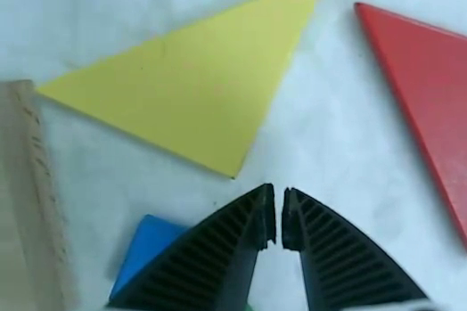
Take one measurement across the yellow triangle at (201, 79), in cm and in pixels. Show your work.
Real size ≈ 5.0 cm
Edges: (180, 27), (238, 171)
Size in pixels = √((238 - 180)² + (171 - 27)²) = 155 px
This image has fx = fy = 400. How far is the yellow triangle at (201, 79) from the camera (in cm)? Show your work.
Distance from the camera = focal length · real size / size in pixels = 400 · 5.0 / 155 = 12.9 cm
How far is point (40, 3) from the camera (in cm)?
13.0
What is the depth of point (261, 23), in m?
0.125
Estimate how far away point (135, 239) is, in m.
0.138
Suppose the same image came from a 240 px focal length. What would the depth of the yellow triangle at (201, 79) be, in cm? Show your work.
Distance from the camera = focal length · real size / size in pixels = 240 · 5.0 / 155 = 7.7 cm
